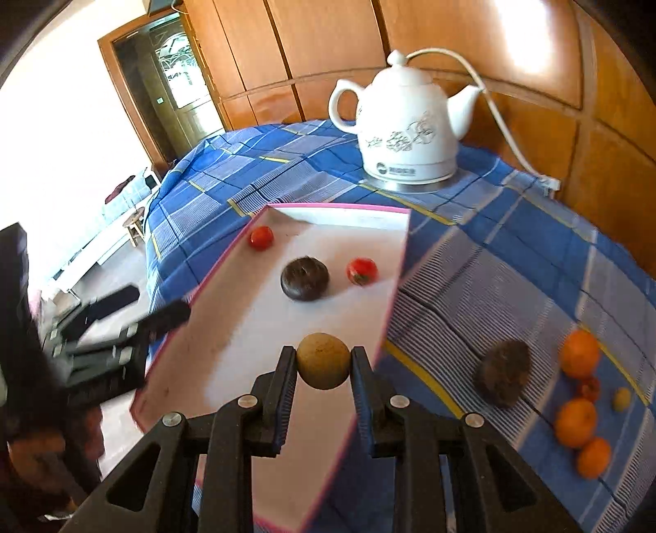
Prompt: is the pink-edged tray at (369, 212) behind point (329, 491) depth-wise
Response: yes

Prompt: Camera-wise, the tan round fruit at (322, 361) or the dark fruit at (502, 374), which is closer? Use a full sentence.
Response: Between the tan round fruit at (322, 361) and the dark fruit at (502, 374), the lens is nearest to the tan round fruit.

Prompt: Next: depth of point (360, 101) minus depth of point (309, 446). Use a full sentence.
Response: The camera's distance to point (360, 101) is greater than its distance to point (309, 446) by 13 centimeters.

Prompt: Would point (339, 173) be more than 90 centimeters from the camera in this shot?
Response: no

